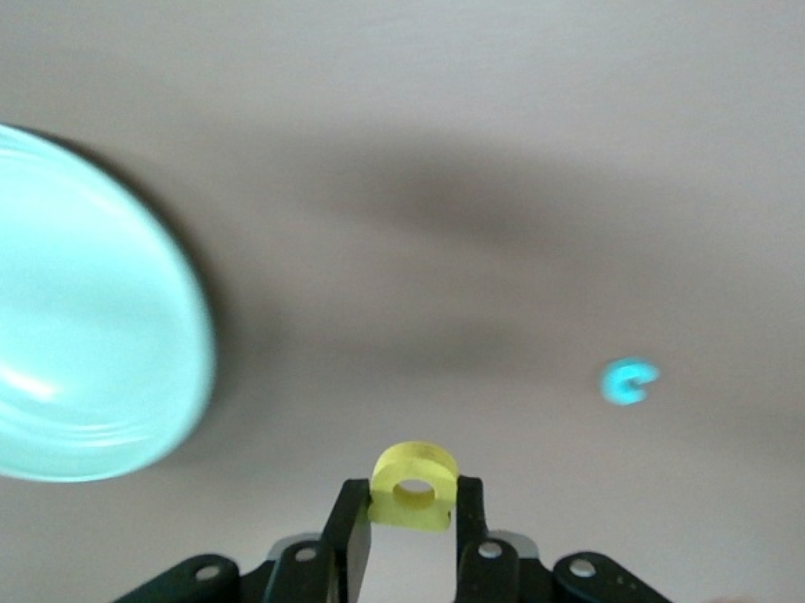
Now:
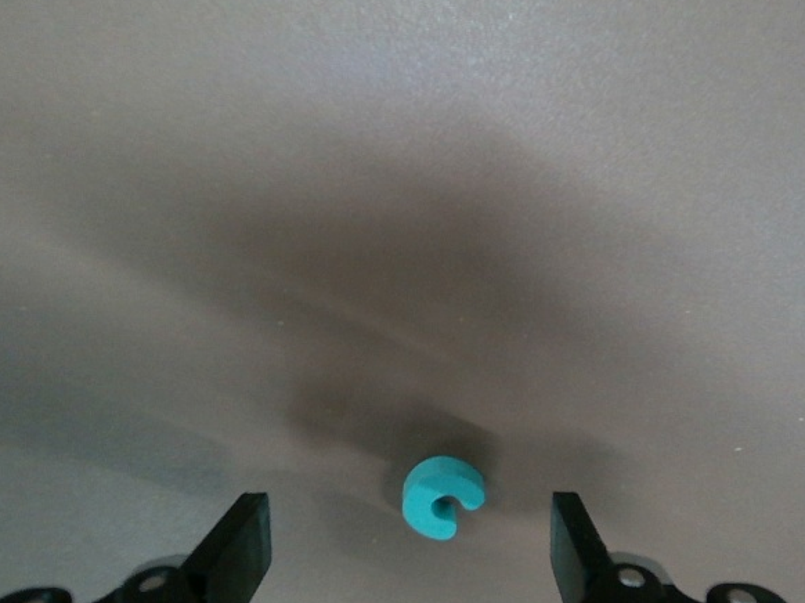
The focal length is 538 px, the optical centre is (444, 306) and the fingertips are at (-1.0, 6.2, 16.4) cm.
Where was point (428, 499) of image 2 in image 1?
[618, 382]
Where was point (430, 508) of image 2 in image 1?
[621, 386]
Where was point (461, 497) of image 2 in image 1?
[638, 376]
